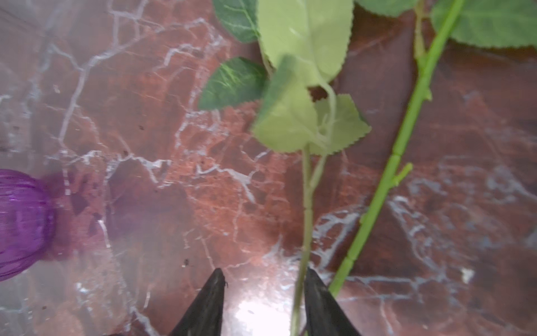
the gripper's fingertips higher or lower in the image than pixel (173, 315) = higher
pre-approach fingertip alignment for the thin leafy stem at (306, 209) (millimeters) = right 26 / up 17
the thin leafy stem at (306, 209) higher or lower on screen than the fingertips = higher
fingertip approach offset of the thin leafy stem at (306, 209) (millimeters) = 29
